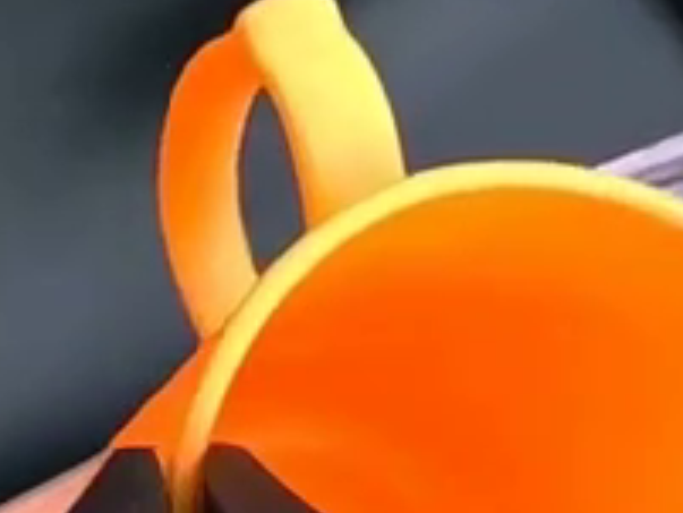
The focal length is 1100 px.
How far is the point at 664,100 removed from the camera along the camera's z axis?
53.4 cm

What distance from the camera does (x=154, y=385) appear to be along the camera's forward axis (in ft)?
1.184

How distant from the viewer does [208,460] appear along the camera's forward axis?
0.325ft

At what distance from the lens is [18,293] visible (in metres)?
0.341

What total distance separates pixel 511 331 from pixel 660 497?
0.094 feet

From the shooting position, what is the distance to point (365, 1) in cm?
45.2

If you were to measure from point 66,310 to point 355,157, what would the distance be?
243mm

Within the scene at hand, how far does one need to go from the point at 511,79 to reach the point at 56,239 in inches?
8.57

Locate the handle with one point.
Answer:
[273,124]

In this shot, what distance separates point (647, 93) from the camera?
52.9cm

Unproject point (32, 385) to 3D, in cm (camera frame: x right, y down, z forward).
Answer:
(-9.7, 4.1, 33.6)

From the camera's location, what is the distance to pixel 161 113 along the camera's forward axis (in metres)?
0.387

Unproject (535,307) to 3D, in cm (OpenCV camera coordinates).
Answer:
(2.4, 0.7, 15.2)

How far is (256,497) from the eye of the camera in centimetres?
9.1
